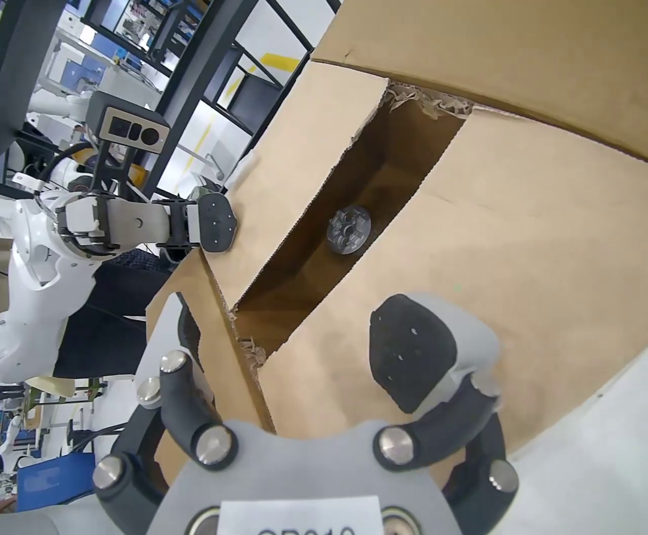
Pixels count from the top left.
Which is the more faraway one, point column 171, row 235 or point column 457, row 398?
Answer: Point column 171, row 235.
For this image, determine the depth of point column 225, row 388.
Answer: 20.0 centimeters.
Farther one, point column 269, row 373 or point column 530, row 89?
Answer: Point column 269, row 373.
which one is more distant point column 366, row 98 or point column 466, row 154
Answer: Point column 366, row 98.
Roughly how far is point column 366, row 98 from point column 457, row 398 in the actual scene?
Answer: 18.4 centimeters.
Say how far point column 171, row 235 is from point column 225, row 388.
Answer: 15.7 centimeters.
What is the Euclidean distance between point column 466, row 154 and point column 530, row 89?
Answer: 3.8 centimeters.
